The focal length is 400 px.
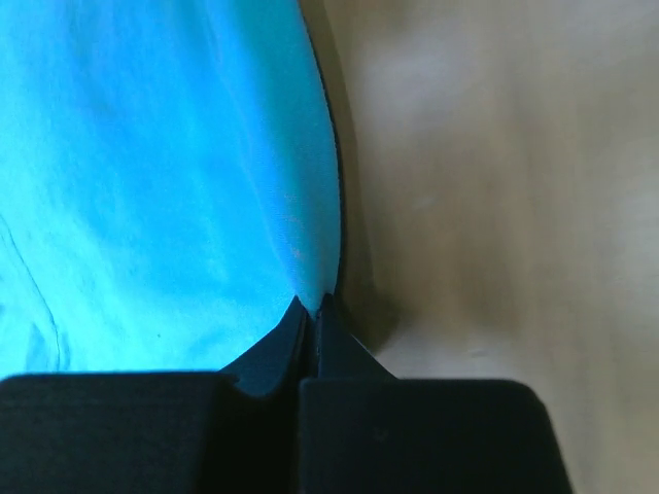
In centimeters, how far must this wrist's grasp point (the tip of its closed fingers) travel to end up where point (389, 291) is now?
2.9

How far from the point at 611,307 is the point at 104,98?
21.6 centimetres

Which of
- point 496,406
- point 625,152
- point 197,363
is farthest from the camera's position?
point 197,363

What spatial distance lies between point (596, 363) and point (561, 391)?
1.5 centimetres

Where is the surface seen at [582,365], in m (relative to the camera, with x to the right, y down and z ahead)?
(0.084, 0.038, 0.134)

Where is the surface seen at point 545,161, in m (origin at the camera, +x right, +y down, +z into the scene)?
(0.065, -0.028, 0.123)

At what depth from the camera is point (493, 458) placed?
2.9cm

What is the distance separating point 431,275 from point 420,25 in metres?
0.083

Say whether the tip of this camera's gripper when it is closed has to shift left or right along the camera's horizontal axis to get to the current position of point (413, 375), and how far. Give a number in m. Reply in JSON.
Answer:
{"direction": "right", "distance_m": 0.038}

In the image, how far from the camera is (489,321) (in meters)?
0.142

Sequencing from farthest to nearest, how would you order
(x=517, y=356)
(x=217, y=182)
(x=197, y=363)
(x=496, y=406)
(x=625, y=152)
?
(x=197, y=363)
(x=217, y=182)
(x=517, y=356)
(x=625, y=152)
(x=496, y=406)

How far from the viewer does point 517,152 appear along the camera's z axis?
12.5 cm

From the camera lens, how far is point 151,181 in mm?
182

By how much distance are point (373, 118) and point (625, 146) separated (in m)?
0.076

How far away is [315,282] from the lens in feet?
0.467

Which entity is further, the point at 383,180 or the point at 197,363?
the point at 197,363

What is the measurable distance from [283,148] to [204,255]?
6.9 centimetres

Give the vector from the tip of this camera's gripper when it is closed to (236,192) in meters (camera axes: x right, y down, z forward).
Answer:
(-0.032, -0.042, 0.012)

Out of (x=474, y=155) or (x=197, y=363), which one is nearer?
(x=474, y=155)

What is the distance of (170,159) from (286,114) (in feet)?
0.220

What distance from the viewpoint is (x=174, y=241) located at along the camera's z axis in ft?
0.611

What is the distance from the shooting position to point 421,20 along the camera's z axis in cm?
12.6

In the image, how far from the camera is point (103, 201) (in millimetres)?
200

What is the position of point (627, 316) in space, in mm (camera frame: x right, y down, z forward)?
(93, 20, 125)

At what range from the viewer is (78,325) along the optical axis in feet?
0.785

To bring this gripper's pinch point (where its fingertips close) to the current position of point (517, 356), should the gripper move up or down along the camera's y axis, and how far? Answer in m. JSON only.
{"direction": "down", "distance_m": 0.018}

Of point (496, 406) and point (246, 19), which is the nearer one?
point (496, 406)
